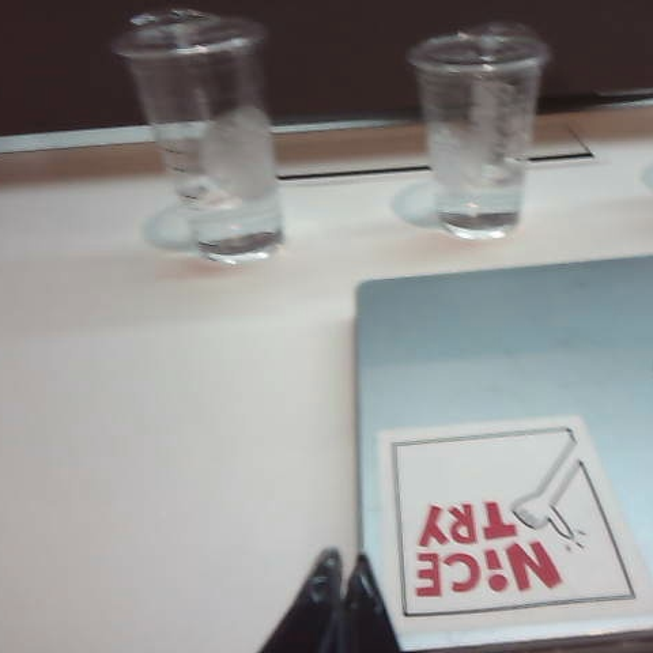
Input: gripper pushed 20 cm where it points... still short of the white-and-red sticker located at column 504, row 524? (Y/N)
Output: N
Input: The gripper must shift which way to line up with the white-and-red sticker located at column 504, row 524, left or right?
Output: Right, as far as I can tell.
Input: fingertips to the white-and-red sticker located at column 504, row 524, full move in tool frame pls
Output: Go 4.4 cm right, 9.5 cm down and 10.1 cm forward.
